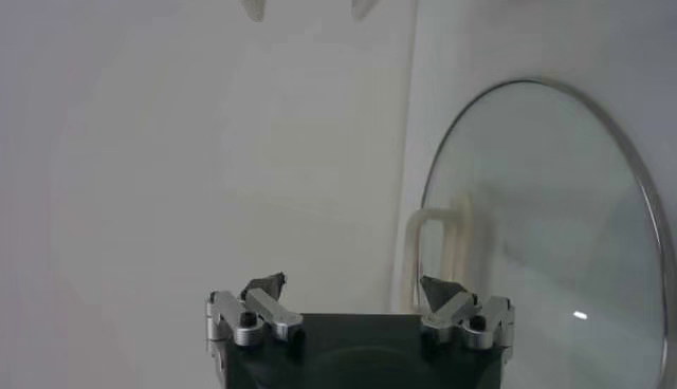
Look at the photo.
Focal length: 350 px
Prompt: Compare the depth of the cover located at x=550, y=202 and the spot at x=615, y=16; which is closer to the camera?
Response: spot at x=615, y=16

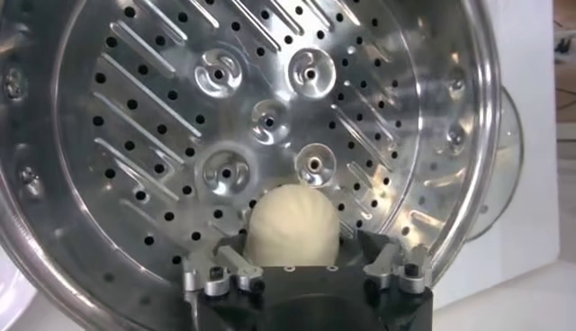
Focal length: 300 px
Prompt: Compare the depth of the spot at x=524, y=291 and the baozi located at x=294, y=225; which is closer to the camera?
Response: baozi located at x=294, y=225

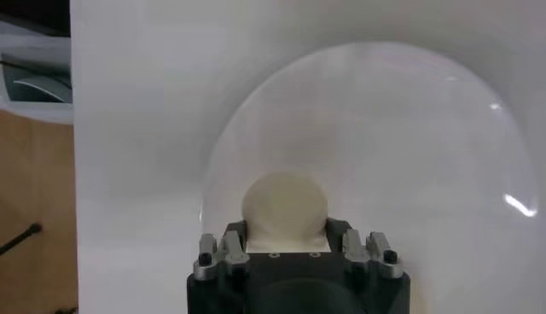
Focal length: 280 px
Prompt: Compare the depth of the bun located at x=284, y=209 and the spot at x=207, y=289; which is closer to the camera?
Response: spot at x=207, y=289

